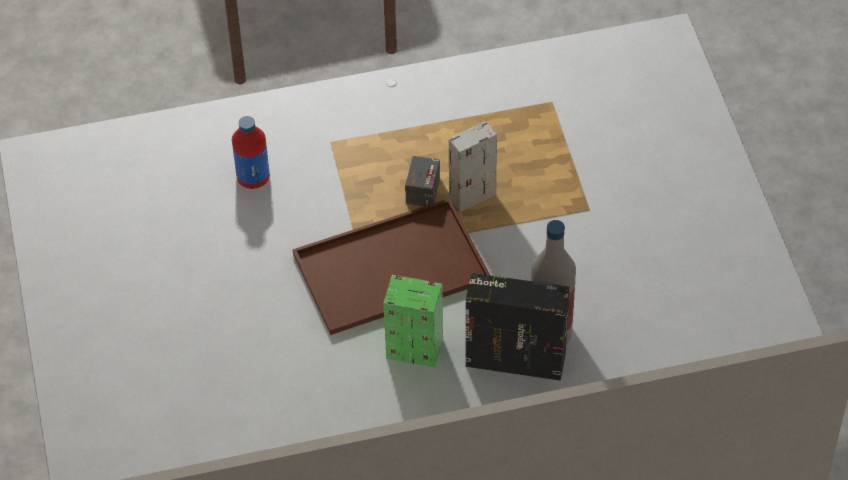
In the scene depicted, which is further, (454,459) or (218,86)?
(218,86)

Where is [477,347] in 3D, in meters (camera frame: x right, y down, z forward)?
(0.092, 0.185, 3.830)

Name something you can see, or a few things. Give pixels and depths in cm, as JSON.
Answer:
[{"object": "tray", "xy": [381, 252], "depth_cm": 403.5}]

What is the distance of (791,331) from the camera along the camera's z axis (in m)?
3.919

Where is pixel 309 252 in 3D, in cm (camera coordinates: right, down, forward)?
(-20.8, 2.3, 403.7)

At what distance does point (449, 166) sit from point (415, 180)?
76mm

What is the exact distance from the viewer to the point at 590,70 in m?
4.303

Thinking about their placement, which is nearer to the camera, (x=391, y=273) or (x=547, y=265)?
(x=547, y=265)

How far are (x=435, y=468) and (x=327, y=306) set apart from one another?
393 millimetres

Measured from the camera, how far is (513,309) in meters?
3.722

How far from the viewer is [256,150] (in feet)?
13.303

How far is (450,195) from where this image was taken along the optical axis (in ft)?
13.440

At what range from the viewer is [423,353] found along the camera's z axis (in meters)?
3.858

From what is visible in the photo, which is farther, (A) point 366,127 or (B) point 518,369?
(A) point 366,127

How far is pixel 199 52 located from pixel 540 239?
169.1 cm

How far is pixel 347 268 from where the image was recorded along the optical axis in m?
4.014

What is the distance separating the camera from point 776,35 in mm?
5491

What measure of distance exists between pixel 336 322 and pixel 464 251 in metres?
0.276
